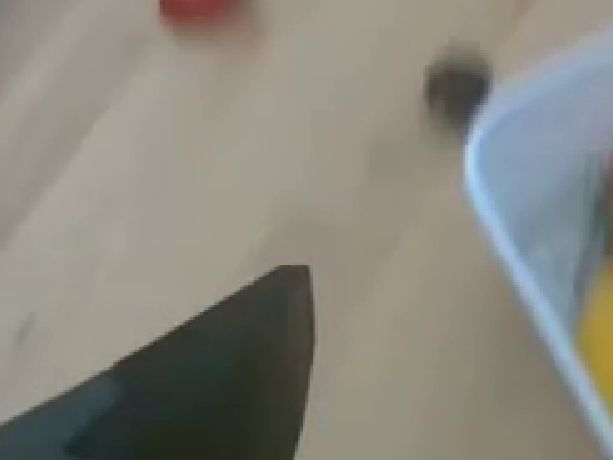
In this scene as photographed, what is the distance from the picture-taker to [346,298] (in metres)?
0.291

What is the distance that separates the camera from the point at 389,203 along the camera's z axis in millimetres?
299

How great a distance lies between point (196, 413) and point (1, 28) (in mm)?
355

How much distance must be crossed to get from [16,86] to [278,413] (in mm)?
311

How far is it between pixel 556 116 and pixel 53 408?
173 mm

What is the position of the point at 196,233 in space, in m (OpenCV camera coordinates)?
(-0.040, 0.001, 0.319)

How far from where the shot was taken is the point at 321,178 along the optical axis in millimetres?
311

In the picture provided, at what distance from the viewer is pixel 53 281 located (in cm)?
33.0

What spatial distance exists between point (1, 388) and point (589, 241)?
218 millimetres

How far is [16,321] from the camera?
0.328 metres

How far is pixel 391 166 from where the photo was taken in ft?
0.997

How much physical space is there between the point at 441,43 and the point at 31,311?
187 millimetres

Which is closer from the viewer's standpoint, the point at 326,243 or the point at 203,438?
the point at 203,438

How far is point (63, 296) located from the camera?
32.6 cm

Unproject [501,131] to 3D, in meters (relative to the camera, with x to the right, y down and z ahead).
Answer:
(0.051, -0.026, 0.204)

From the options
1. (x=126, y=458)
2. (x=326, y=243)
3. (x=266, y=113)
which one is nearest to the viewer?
(x=126, y=458)

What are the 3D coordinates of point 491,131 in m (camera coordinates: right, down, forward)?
(0.048, -0.025, 0.201)

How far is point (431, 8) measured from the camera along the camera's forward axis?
0.323m

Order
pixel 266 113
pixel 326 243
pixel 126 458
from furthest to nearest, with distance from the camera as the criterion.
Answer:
pixel 266 113
pixel 326 243
pixel 126 458

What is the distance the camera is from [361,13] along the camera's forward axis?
0.332 metres

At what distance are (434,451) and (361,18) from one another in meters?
0.174
